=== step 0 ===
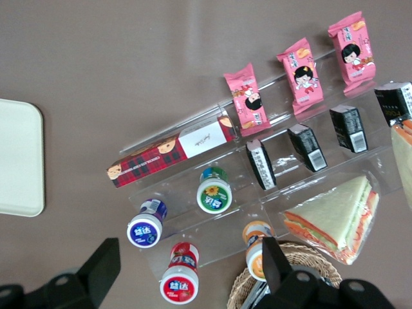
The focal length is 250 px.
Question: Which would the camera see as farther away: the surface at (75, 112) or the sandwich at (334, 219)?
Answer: surface at (75, 112)

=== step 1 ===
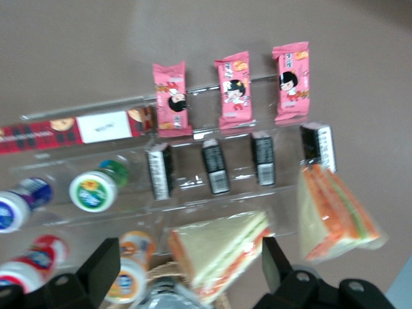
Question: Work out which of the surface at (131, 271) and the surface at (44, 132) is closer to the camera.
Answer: surface at (131, 271)

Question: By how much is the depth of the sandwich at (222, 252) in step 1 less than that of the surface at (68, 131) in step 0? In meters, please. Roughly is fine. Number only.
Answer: 0.24

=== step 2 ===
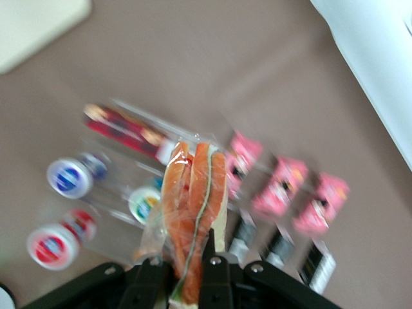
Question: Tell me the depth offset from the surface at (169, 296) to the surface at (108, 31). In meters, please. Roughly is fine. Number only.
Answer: 0.39

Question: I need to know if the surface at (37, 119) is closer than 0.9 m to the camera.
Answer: yes

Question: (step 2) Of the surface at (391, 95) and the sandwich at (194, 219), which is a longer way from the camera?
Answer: surface at (391, 95)

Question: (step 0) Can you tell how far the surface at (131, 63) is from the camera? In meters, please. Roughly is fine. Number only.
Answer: 0.50

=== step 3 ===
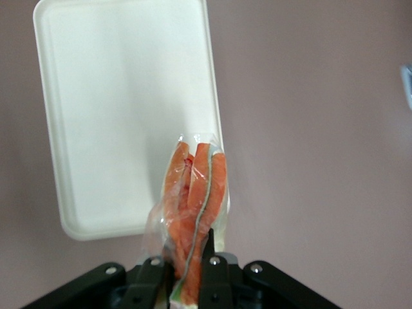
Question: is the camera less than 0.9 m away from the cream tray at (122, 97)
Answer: yes

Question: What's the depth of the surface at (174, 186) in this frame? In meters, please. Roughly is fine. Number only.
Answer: 0.16

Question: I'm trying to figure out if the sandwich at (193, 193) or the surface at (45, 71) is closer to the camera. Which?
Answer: sandwich at (193, 193)

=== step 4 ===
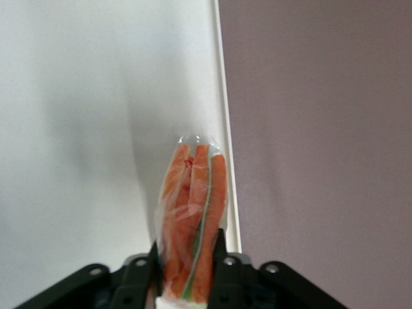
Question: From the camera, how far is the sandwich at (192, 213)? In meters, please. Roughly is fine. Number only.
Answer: 0.14

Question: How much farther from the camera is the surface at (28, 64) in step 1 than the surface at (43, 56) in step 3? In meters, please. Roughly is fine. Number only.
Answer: 0.07

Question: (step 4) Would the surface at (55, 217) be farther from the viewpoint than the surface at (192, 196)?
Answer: yes

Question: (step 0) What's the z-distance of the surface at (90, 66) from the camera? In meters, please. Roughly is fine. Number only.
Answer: 0.50

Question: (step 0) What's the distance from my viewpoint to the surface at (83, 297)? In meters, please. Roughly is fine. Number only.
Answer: 0.08

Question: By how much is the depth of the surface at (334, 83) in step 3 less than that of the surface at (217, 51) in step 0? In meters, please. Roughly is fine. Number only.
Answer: 0.10

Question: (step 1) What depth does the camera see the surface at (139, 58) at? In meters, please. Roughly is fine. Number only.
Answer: 0.45

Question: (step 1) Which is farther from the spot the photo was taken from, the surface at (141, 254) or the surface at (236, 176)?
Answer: surface at (236, 176)

